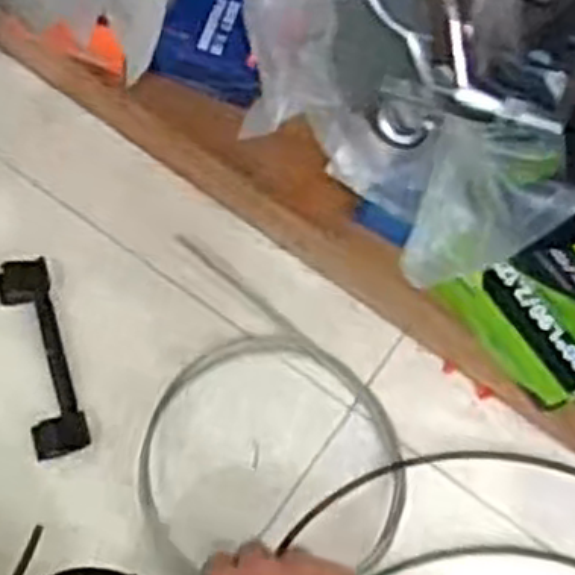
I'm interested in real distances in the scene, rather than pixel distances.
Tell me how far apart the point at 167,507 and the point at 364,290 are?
193 millimetres

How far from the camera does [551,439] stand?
0.72m

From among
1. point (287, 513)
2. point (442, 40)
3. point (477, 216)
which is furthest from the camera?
point (287, 513)

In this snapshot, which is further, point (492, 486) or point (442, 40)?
point (492, 486)

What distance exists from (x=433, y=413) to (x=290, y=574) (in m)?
0.18

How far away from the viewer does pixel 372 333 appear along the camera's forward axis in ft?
2.42

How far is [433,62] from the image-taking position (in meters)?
0.38

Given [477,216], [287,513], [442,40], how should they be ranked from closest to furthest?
1. [442,40]
2. [477,216]
3. [287,513]

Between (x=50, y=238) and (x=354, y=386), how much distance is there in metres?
0.23

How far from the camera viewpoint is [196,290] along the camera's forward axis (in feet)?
2.42

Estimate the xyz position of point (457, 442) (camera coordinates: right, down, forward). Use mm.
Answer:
(112, 103, 737)

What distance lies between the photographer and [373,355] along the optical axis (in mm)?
737

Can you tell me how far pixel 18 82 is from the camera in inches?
29.38

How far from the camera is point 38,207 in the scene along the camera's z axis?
2.408 feet

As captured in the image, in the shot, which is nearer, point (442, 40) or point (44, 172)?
point (442, 40)

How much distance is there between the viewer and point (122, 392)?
2.325ft

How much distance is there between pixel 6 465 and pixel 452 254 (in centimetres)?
38.7

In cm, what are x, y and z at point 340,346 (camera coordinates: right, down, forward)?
(3.5, 4.0, 73.5)

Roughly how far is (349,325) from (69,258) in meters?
0.19

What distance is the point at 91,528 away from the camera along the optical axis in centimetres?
68.8

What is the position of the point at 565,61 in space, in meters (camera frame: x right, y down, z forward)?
(0.089, -0.073, 0.370)

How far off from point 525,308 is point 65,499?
0.31m

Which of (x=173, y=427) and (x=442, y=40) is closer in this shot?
(x=442, y=40)
